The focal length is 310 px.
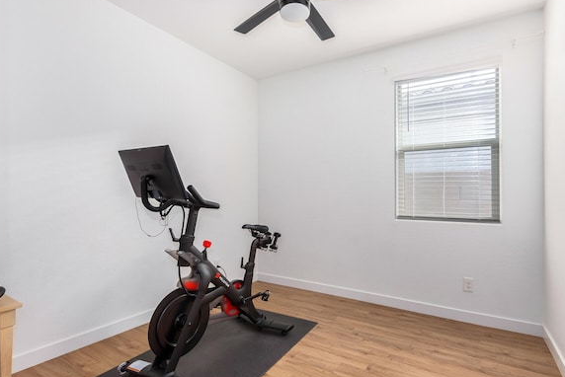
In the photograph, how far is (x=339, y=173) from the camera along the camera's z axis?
3.42m

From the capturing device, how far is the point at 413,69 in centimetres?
302

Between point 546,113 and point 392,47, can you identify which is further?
point 392,47

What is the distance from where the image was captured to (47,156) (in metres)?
2.13

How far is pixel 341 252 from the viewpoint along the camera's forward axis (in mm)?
3396

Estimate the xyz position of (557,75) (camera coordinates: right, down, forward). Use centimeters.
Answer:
(188, -77, 207)

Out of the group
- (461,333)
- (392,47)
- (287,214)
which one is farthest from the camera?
(287,214)

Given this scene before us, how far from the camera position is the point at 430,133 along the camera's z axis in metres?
2.97

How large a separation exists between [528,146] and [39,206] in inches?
146

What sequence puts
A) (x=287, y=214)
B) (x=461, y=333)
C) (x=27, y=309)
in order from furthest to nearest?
(x=287, y=214)
(x=461, y=333)
(x=27, y=309)

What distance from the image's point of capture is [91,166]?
236 cm

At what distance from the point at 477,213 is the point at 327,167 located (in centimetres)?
154

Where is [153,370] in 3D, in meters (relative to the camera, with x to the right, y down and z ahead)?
(-0.80, 1.13, 1.89)

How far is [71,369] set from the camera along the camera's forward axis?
2008 millimetres

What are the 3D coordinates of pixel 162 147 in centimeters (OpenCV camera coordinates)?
(-66, -22, 171)

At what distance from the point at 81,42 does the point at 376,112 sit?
8.64 feet

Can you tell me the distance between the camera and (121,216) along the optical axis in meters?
2.55

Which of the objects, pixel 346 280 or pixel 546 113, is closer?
pixel 546 113

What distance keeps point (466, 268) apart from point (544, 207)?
78cm

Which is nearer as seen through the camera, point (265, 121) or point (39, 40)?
point (39, 40)

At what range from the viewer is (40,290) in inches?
81.7

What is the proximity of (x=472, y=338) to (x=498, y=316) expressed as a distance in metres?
0.37

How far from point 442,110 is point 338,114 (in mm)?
1044
